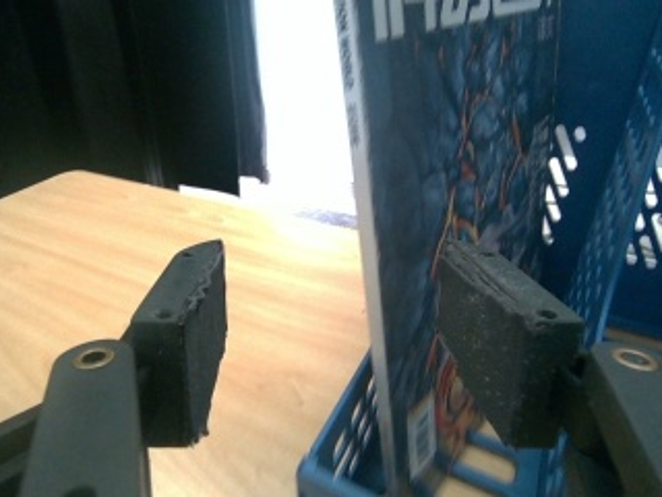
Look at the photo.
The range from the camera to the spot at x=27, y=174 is 1.257 m.
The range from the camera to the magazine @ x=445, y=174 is 0.174 m.
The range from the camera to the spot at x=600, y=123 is 0.283 m.
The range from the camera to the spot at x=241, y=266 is 0.403 m.
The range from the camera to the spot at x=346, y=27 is 0.117 m.
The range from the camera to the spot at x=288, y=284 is 0.380 m.
